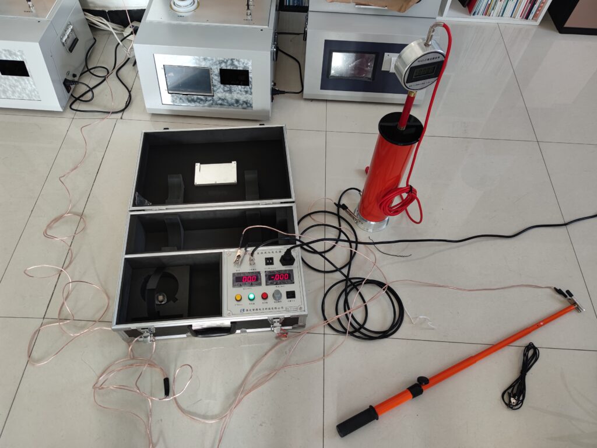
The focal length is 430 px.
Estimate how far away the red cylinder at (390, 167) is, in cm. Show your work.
Edge pixels: (401, 112), (365, 221)
True span ≈ 33.3 cm
Span in the image = √((401 − 365)² + (221 − 112)²) = 115 px
Depth = focal length × true span / span in the image = 430 × 33.3 / 115 = 124.5 cm
